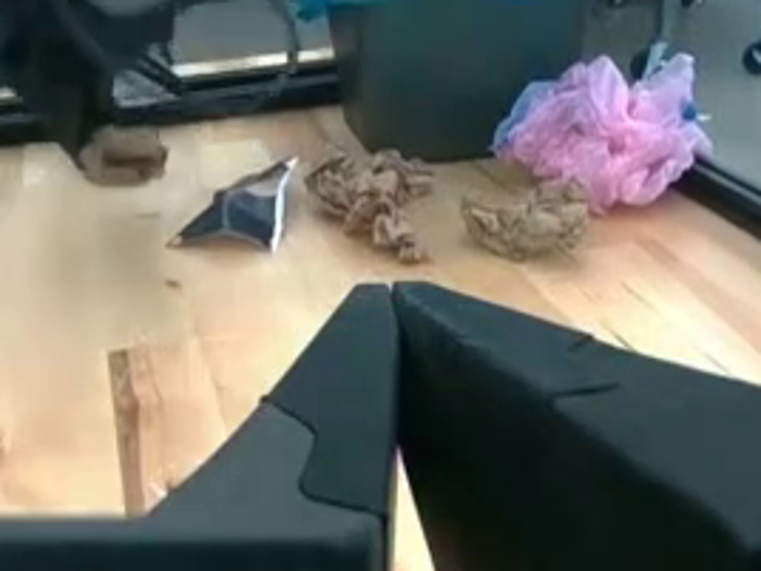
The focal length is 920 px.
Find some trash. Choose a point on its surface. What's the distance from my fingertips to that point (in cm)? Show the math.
Where the fingertips would meet: pixel (388, 318), depth ~ 10.9 cm
Trash: pixel (600, 134), depth ~ 56.0 cm
Ahead = object depth - fingertip depth = 56.0 - 10.9 = 45.1 cm
Right of the fingertips ~ 17.3 cm
Down from the fingertips ~ -3.4 cm
Straight-line distance = sqrt(ahead**2 + right**2 + down**2) = sqrt(45.1**2 + 17.3**2 + (-3.4)**2) = 48.4 cm
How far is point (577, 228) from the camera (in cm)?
52.1
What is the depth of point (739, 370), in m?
0.400
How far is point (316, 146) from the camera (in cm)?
68.8
